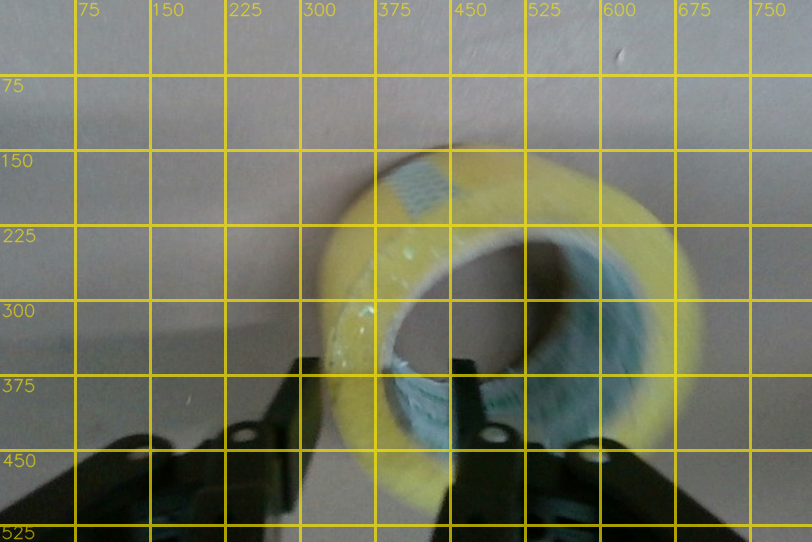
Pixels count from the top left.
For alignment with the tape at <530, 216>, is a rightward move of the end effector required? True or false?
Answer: true
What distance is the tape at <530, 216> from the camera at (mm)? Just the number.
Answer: 141
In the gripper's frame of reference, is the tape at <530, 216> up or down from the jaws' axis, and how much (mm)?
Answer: up 60
